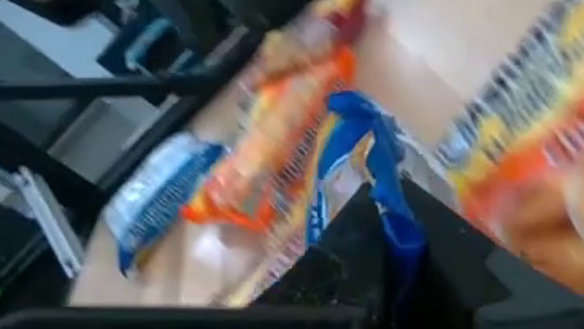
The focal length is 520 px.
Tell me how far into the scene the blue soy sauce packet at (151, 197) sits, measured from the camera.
About 45.0 cm
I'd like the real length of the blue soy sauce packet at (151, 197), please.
About 11.3 cm
